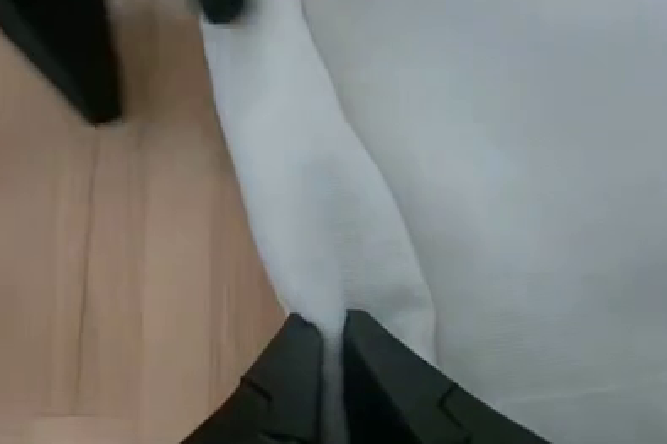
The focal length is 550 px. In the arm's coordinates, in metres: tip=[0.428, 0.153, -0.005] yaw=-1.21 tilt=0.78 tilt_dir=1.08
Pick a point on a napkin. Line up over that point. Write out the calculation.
Napkin: pixel (372, 299)
Going straight down, the gripper lands at: (345, 333)
Gap right in the picture: about 0.006 m
Gap up in the picture: about 0.006 m
Picture right, in the arm's axes = (cos(yaw), sin(yaw)) = (cos(-1.21), sin(-1.21)) = (0.353, -0.936)
Picture up, in the arm's axes = (-sin(yaw), cos(yaw)) = (0.936, 0.353)
Move = gap right * picture right + gap up * picture up = 0.006 * (0.353, -0.936) + 0.006 * (0.936, 0.353) = (0.008, -0.003) m
Target = tip + move = (0.428, 0.153) + (0.008, -0.003) = (0.436, 0.150) m
Length of the move = sqrt(0.008^2 + (-0.003)^2) = 0.009 m
Already lined up (within 0.02 m)? 0.009 < 0.02, so yes
